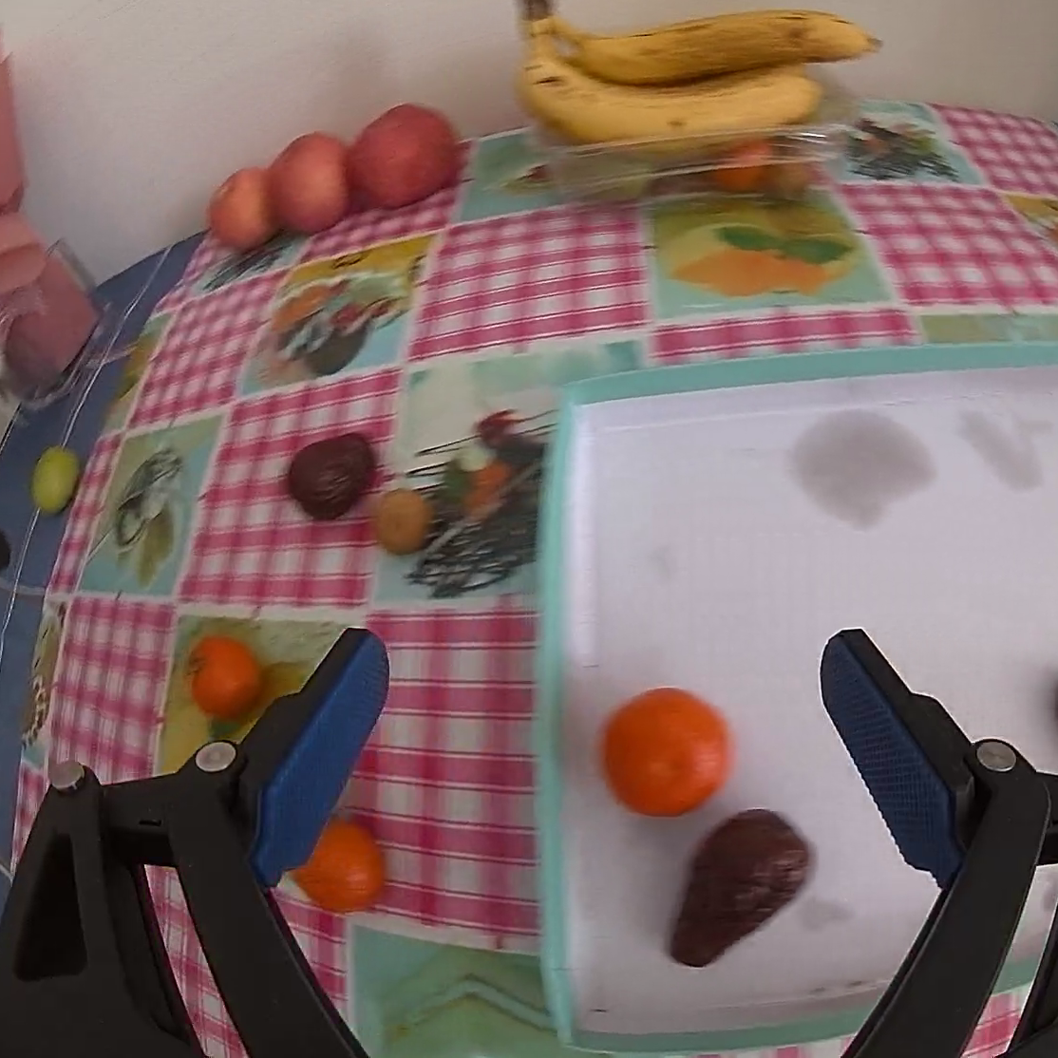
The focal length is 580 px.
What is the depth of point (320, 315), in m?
0.314
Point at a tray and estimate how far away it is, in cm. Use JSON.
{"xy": [1017, 515], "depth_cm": 18.6}
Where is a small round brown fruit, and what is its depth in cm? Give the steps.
Pixel: (405, 515)
Edge pixels: (403, 488), (403, 554)
Size in pixels = 554 - 488 = 66 px
Real size ≈ 2.6 cm
Distance from the camera = focal length × real size / size in pixels = 580 × 2.6 / 66 = 22.8 cm
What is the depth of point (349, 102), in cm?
37.1
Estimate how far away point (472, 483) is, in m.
0.241
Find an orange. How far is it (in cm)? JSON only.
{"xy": [669, 755], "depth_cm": 14.5}
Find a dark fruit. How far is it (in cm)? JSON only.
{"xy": [747, 871], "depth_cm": 12.7}
